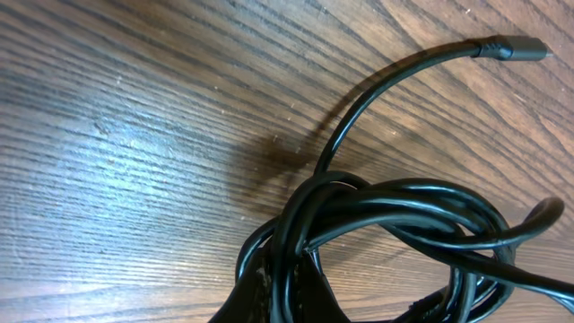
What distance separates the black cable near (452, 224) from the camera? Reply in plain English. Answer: 9.9 cm.
